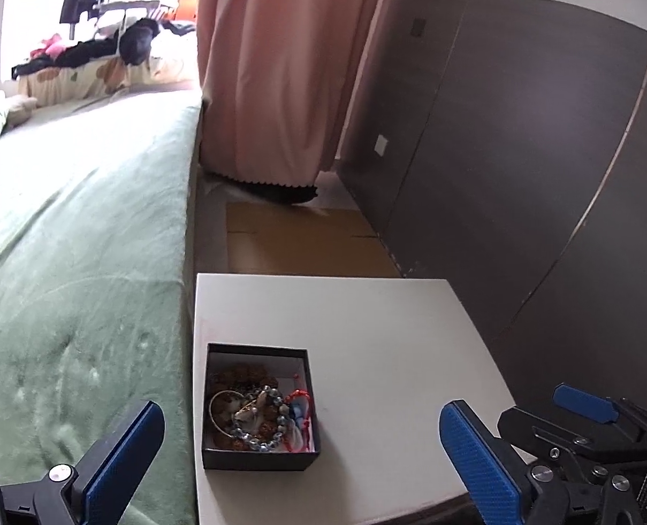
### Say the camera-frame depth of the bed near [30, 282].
13.9 inches.

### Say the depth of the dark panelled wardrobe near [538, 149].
27.5 inches.

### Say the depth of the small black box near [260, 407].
11.5 inches.

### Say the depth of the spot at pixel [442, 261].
42.9 inches.

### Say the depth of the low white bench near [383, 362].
16.4 inches.

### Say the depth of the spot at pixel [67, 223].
18.8 inches.

